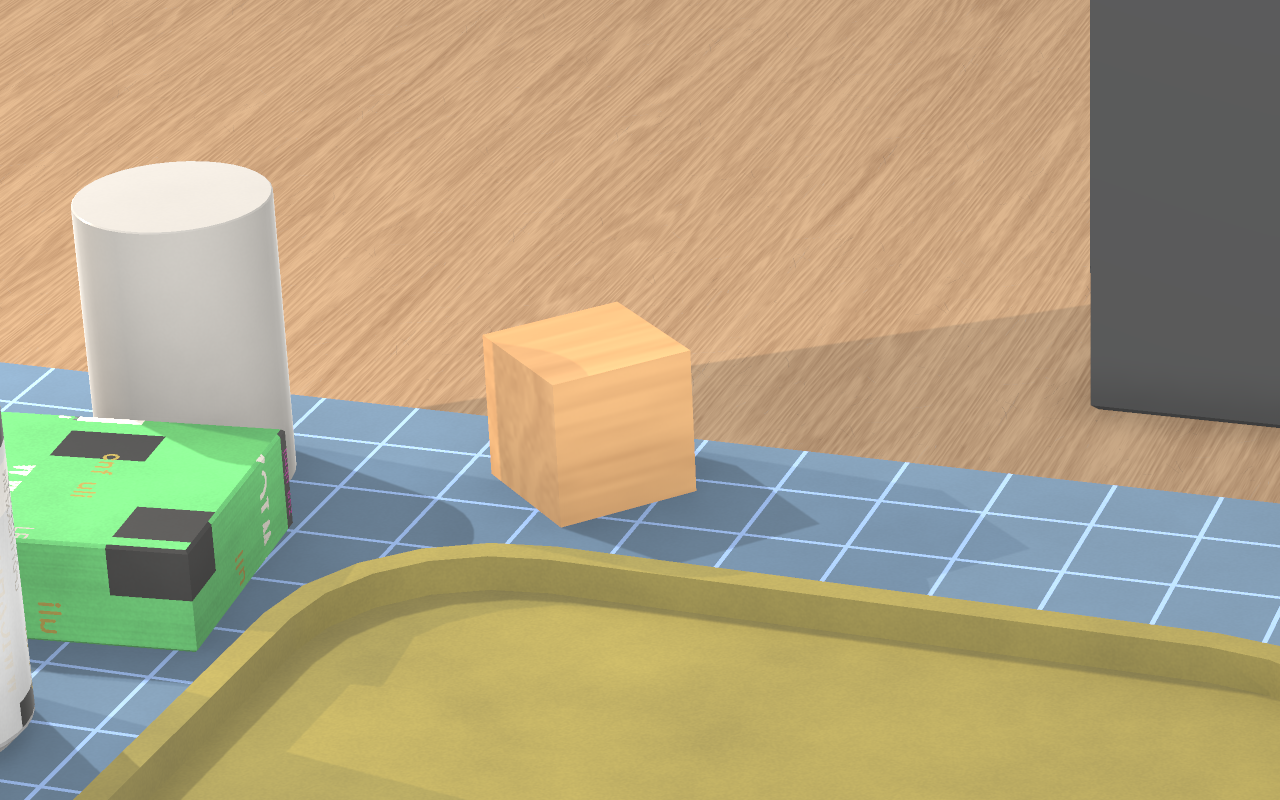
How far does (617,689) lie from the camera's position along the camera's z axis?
3.174 feet

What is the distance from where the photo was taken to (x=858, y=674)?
3.179ft

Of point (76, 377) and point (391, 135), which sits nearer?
point (76, 377)

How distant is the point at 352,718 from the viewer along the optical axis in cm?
96.0

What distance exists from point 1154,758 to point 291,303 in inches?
77.10

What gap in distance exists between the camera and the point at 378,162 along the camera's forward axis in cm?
309.3

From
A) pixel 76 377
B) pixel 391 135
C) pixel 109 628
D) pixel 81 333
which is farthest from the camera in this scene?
pixel 391 135

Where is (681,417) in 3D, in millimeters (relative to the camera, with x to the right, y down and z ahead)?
(11, 4, 1062)

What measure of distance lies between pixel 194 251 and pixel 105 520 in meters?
0.078

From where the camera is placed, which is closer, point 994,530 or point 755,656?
point 755,656

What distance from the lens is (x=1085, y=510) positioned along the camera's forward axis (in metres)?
1.051

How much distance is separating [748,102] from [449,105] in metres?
0.230

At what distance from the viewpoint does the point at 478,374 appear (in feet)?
8.923

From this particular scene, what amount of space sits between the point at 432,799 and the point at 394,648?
0.247 feet

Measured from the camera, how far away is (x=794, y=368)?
270.5 cm

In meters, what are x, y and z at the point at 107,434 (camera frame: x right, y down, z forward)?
(-0.135, 0.009, 1.055)

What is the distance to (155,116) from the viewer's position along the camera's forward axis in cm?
320.9
